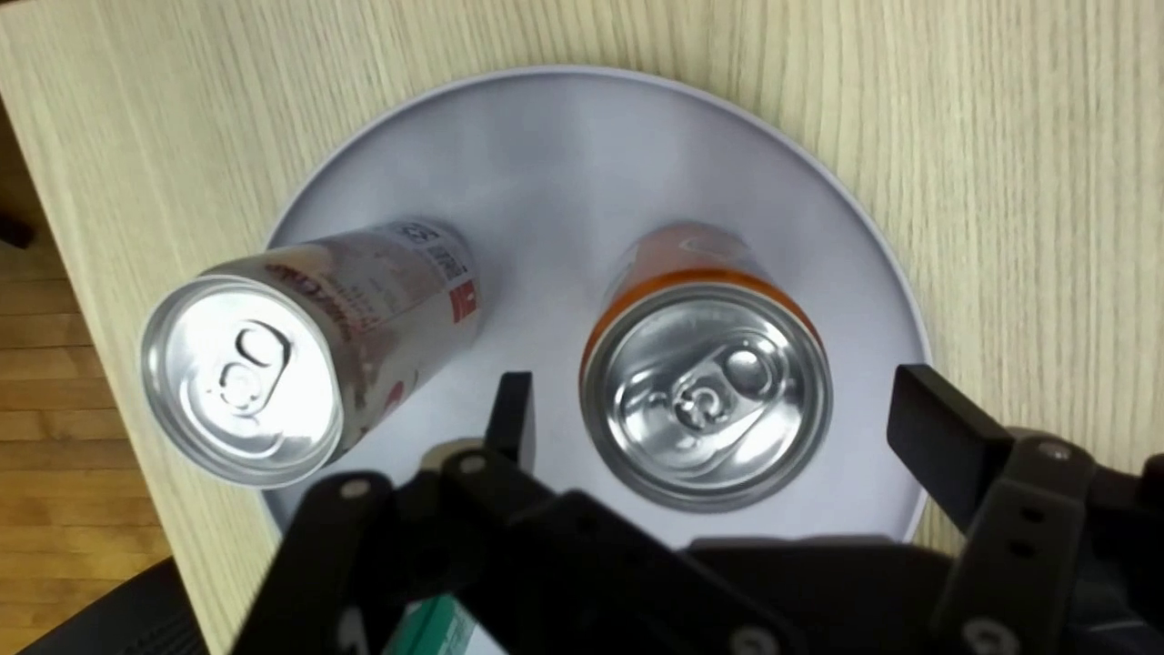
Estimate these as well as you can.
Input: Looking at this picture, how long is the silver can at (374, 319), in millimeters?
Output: approximately 112 mm
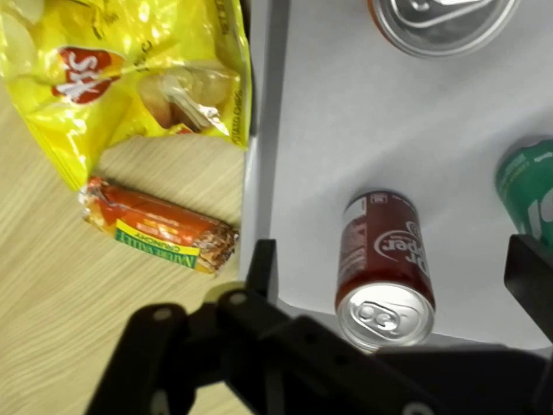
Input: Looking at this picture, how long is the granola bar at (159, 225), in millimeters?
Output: approximately 124 mm
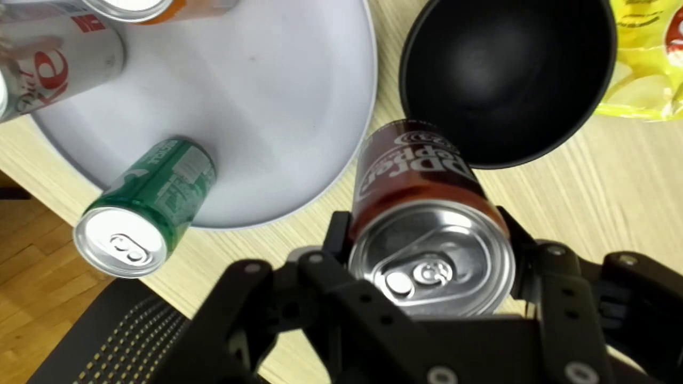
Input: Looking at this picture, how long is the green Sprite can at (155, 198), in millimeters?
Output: approximately 111 mm
